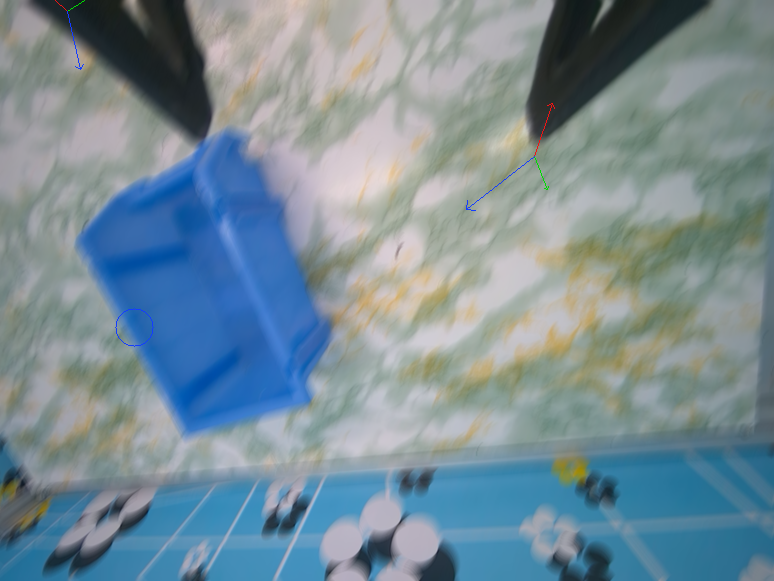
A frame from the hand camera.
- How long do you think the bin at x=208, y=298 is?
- around 0.25 m
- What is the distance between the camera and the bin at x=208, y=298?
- around 0.40 m
